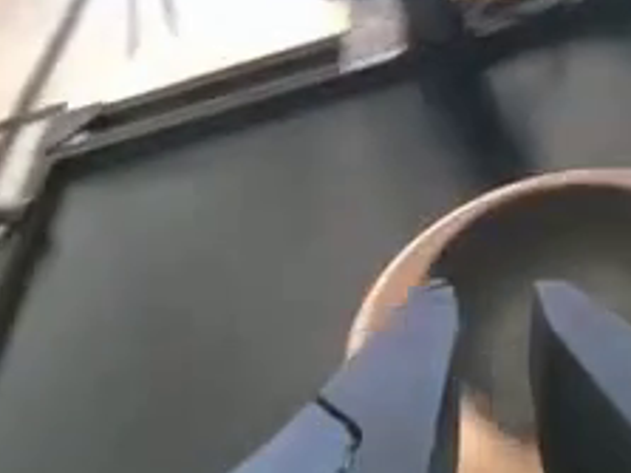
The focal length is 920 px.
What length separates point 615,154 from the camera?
0.60 metres

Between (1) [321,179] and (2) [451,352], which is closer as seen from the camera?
(2) [451,352]

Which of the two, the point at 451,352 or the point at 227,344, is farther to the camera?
the point at 227,344

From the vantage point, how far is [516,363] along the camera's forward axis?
472 mm

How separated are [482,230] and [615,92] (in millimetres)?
234

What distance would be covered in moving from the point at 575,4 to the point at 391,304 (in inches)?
14.33

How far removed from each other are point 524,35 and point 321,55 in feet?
0.62

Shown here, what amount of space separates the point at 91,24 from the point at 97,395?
331.0 cm

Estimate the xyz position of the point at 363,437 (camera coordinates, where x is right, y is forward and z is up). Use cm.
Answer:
(0.4, 6.9, -1.5)

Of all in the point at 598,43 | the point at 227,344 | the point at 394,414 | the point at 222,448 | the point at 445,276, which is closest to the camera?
the point at 394,414

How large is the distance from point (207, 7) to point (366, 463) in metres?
1.10

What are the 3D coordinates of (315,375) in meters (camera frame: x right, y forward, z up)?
(0.002, 0.568, -0.083)

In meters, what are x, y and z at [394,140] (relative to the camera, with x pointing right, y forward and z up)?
(0.064, 0.716, 0.076)

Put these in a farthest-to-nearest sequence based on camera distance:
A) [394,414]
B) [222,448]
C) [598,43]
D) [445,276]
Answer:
[598,43], [222,448], [445,276], [394,414]

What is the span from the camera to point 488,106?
700 millimetres

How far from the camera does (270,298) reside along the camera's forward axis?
2.081 feet

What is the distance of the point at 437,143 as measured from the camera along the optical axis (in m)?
0.69

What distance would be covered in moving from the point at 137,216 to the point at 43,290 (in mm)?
92

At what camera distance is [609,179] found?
0.47 meters

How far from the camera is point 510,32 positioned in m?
0.75

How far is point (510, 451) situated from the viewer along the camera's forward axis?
44.2 cm

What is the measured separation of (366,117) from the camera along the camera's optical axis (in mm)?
751
